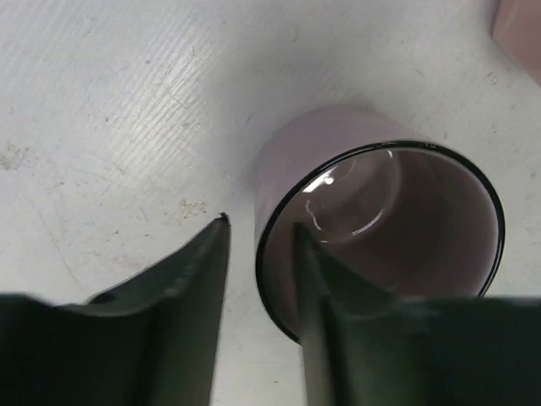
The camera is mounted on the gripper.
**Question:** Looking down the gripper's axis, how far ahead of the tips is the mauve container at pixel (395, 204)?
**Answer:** Roughly 3.9 centimeters

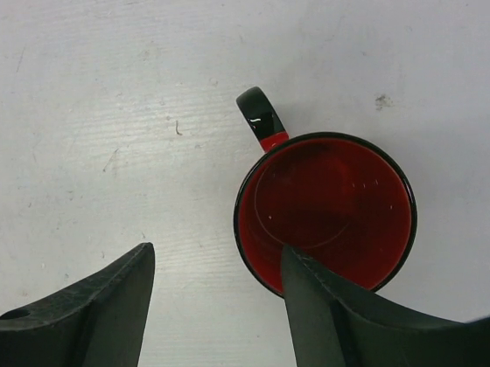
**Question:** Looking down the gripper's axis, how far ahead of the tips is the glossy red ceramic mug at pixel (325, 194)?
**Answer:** Roughly 8.5 centimeters

